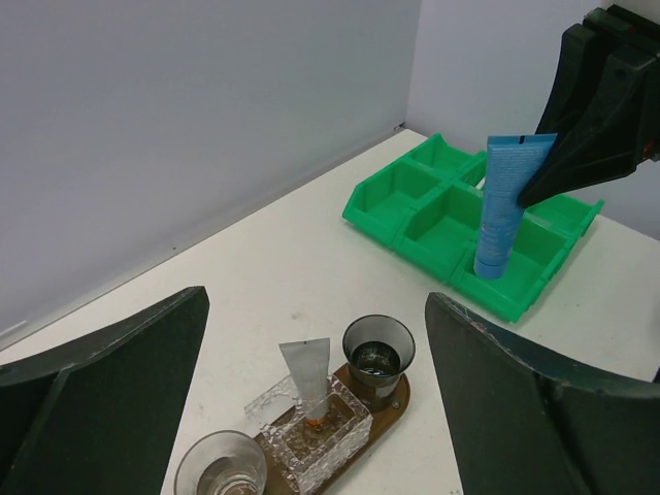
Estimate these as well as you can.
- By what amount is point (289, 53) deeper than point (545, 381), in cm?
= 67.3
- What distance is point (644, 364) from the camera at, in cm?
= 59.1
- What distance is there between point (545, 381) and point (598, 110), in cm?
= 25.4
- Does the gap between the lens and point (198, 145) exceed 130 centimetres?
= no
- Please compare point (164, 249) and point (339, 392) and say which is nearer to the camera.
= point (339, 392)
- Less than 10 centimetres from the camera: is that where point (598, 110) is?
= no
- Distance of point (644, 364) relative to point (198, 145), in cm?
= 78.8
